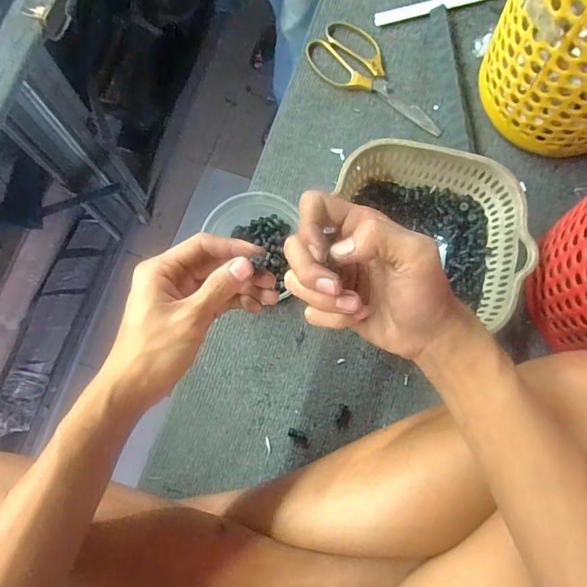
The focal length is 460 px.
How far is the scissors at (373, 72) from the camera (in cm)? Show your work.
Opposite edges: (306, 59), (436, 125)
Physical size across the line of sight ≈ 18.3 cm
Size in the image = sqrt((436 - 306)^2 + (125 - 59)^2) = 146 px
Depth = focal length * physical size / size in the image = 460 * 18.3 / 146 = 57.7 cm
